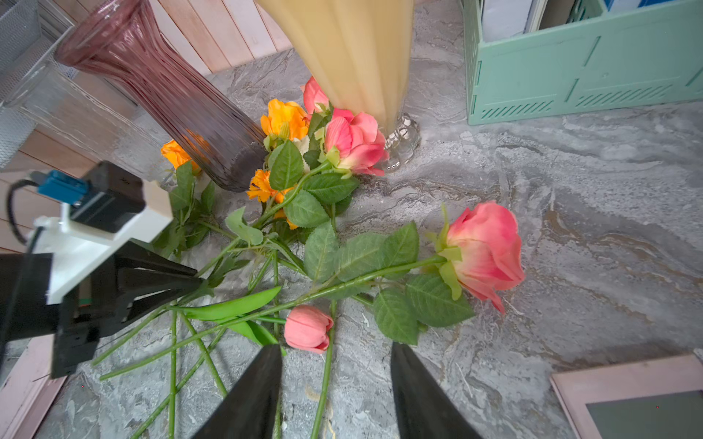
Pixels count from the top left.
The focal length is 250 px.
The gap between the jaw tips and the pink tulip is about 14.7 centimeters.
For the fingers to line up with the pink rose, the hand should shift 10.3 centimeters to the right.
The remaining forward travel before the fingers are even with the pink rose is 8.5 centimeters.
